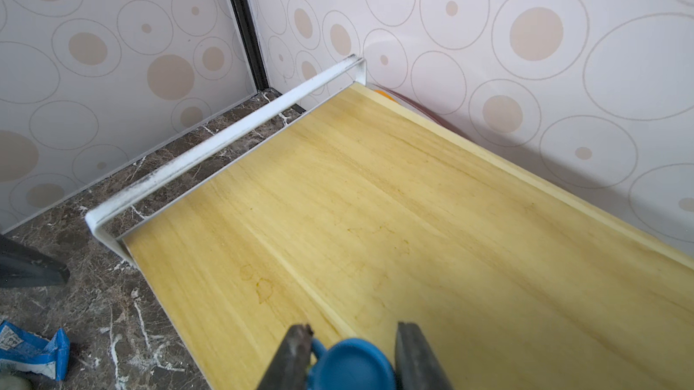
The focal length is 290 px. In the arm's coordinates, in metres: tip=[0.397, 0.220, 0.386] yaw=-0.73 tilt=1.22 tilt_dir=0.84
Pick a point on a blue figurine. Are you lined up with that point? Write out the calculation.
Blue figurine: at (352, 384)
Where the gripper would land, going straight down: (355, 368)
Error right in the image ≈ -0.001 m
Error up in the image ≈ -0.014 m
Image right, in the arm's axes = (cos(yaw), sin(yaw)) = (cos(-0.73), sin(-0.73)) = (0.745, -0.667)
Image up, in the arm's axes = (-sin(yaw), cos(yaw)) = (0.667, 0.745)
Move = error right · image right + error up · image up = -0.001 · (0.745, -0.667) + (-0.014) · (0.667, 0.745) = (-0.010, -0.010) m
New position = tip + move = (0.397, 0.220) + (-0.010, -0.010) = (0.387, 0.210) m
Distance to move = √((-0.010)² + (-0.010)²) = 0.014 m
Lined up (within 0.02 m)? 0.014 < 0.02, so yes
